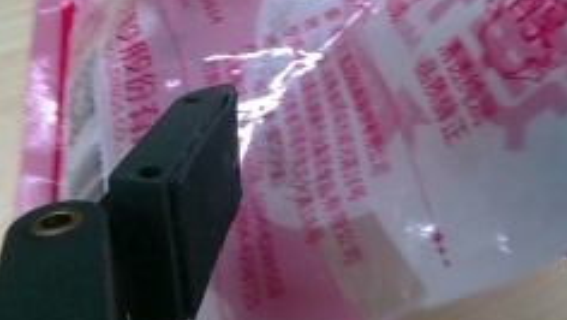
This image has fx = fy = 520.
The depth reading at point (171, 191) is 7 cm.
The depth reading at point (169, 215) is 7 cm.
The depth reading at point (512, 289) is 14 cm.
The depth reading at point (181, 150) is 8 cm.
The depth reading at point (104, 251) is 7 cm.
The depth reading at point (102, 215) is 7 cm.
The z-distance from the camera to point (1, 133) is 18 cm.
